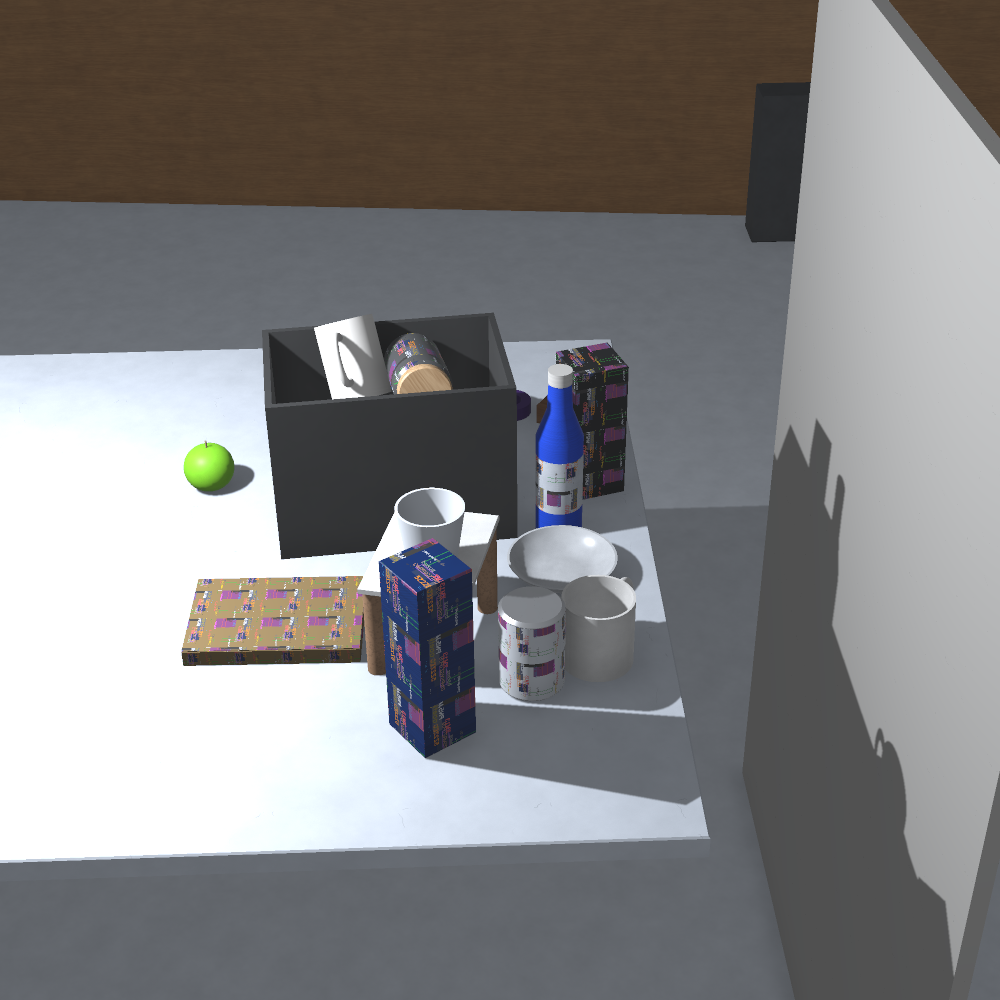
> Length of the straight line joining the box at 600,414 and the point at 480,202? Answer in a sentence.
Measured point to point, the box at 600,414 and the point at 480,202 are 3.28 m apart.
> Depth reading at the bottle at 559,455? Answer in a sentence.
Looking through the camera, the bottle at 559,455 is about 1.96 m away.
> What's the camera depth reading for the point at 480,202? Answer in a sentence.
The photo places the point at 480,202 at a depth of 5.20 m.
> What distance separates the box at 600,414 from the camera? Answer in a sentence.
From the lens, the box at 600,414 is about 2.04 m away.
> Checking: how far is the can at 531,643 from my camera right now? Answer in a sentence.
The range from the camera to the can at 531,643 is 1.72 m.
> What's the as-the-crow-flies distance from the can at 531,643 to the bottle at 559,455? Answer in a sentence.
The can at 531,643 and the bottle at 559,455 sit about 0.32 m from each other.
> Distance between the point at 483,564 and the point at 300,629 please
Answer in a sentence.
The distance from the point at 483,564 to the point at 300,629 is 0.23 m.
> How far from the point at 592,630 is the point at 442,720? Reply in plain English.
Straight-line distance, the point at 442,720 to the point at 592,630: 0.20 m.
